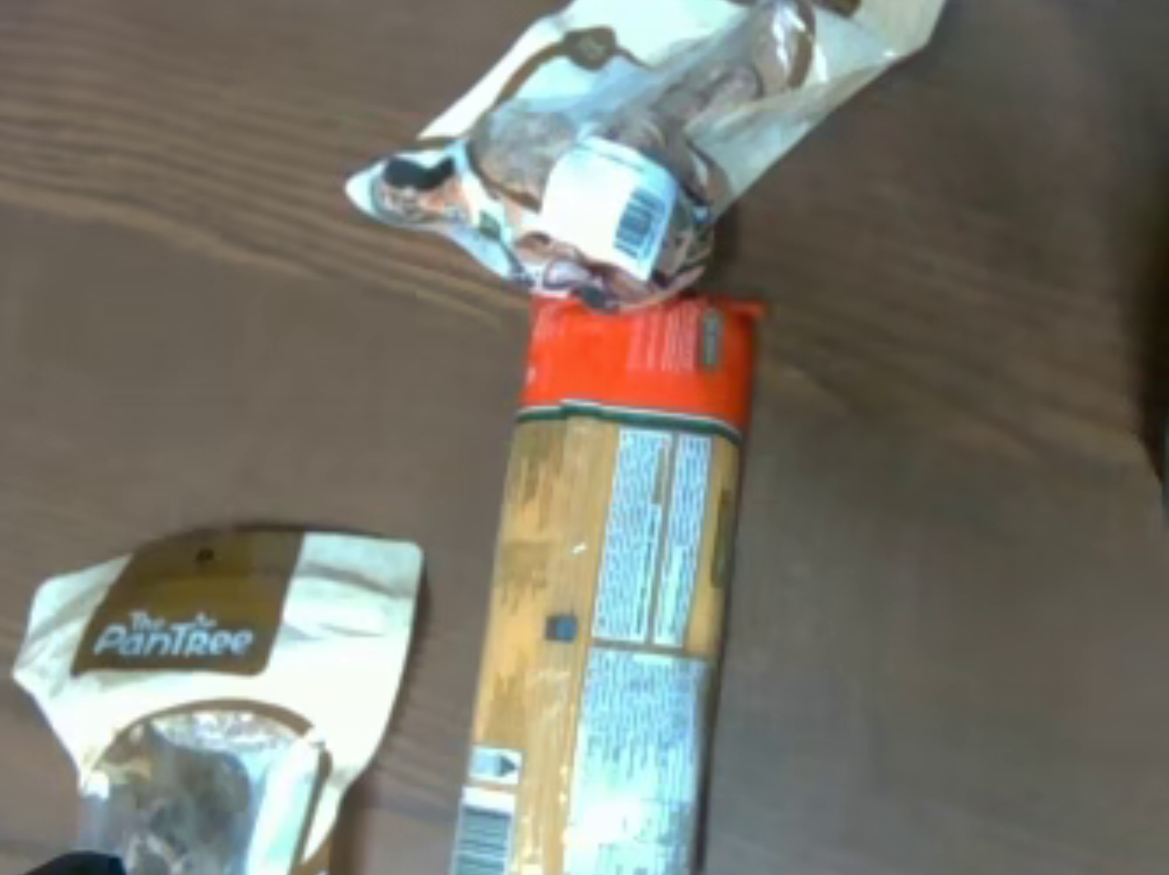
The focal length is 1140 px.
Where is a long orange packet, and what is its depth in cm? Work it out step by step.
Pixel: (610, 586)
Edge pixels: (478, 697), (707, 723)
Apparent span = sqrt((707 - 478)**2 + (723 - 697)**2) = 230 px
Physical span ~ 8.0 cm
Distance from the camera = focal length * physical span / apparent span = 1140 * 8.0 / 230 = 39.7 cm
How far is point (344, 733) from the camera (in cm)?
39.9
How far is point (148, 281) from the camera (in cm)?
46.5
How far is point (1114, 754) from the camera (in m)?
0.403
